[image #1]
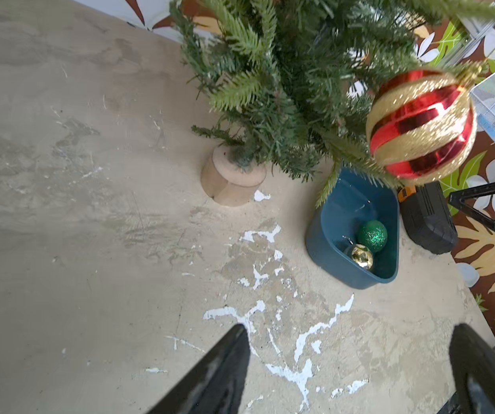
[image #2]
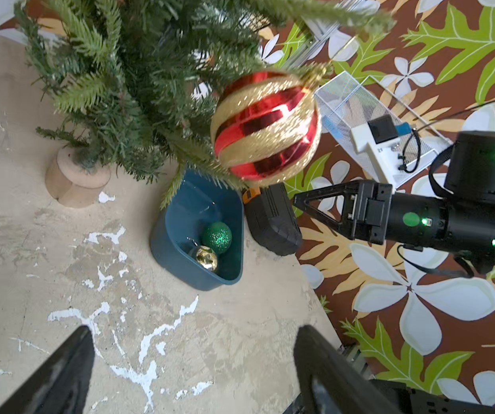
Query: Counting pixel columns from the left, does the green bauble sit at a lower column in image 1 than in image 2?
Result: no
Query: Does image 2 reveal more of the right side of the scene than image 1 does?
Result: yes
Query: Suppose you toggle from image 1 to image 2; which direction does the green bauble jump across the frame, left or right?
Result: left
